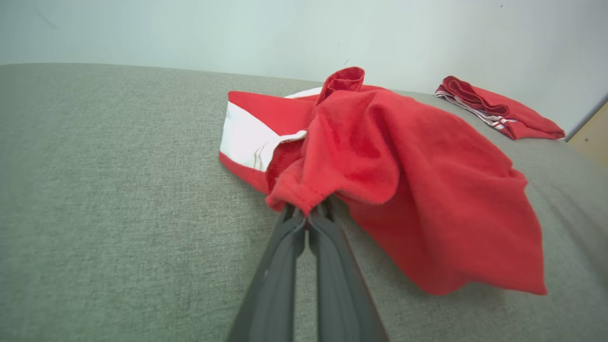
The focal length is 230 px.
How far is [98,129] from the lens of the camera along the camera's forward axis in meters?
0.183

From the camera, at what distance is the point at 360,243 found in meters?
0.158

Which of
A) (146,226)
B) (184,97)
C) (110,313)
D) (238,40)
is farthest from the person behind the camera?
(238,40)

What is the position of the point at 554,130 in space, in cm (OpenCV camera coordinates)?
(47.9, -9.5, 41.0)

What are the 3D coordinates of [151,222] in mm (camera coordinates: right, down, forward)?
(-95, 26, 137)

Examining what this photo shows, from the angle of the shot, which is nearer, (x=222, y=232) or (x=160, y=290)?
(x=160, y=290)

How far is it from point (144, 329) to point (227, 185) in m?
0.096

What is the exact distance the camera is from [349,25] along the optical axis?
488 mm

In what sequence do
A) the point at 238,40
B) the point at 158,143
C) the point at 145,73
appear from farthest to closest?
the point at 238,40 → the point at 145,73 → the point at 158,143

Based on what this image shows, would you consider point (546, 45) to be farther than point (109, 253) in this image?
Yes

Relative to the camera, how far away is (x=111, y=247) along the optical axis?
12.3cm

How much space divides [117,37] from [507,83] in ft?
3.377

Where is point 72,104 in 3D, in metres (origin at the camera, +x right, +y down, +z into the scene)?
(-0.222, -0.072, 0.204)

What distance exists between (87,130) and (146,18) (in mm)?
347

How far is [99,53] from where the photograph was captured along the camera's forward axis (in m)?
0.405

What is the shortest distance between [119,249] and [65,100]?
194 millimetres

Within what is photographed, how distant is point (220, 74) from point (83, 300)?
310mm

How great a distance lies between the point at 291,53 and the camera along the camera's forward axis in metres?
0.498

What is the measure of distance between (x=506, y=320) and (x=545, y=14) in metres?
0.854

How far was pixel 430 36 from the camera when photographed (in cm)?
54.4

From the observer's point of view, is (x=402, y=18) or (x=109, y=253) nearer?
(x=109, y=253)

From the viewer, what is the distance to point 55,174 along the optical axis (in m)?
0.145

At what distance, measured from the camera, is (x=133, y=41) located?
0.409 metres
